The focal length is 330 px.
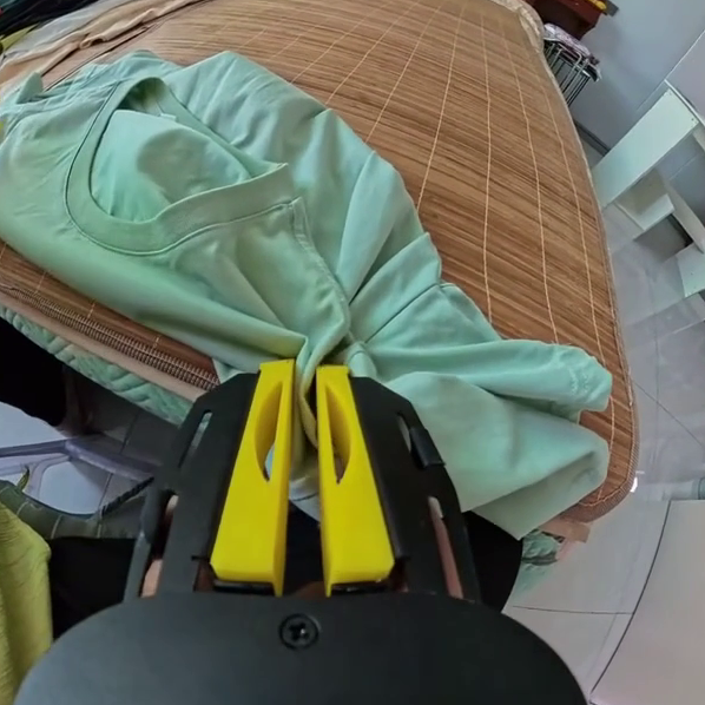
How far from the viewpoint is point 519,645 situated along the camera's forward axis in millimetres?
40

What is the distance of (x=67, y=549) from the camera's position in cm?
15.7

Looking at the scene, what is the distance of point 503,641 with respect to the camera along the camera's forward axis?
0.040 m

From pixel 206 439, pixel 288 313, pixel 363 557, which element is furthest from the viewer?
pixel 288 313

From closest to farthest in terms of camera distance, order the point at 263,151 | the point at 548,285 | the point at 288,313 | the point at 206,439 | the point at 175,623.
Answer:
the point at 175,623
the point at 206,439
the point at 288,313
the point at 263,151
the point at 548,285

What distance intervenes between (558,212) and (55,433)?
1.070 m

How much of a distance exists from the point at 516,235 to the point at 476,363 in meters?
0.202

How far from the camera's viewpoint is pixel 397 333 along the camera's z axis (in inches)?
7.91

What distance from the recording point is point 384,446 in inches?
3.39

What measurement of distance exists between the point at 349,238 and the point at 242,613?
204 mm

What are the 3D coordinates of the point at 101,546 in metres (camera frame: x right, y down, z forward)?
(-0.186, 0.145, 0.175)

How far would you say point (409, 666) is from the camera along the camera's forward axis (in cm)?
3.7

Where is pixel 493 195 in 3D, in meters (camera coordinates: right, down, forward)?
(0.160, -0.175, 0.336)

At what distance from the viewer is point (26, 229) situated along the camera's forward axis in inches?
6.59

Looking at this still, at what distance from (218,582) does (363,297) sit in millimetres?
174

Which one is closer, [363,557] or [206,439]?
[363,557]

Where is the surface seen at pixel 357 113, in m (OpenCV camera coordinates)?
(0.015, -0.280, 0.339)

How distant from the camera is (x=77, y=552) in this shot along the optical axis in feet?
0.521

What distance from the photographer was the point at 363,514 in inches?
2.68

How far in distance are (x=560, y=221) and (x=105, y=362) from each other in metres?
0.495

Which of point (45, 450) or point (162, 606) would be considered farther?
point (45, 450)

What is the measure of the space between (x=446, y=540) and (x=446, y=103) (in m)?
0.532

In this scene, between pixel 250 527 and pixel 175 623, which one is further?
pixel 250 527
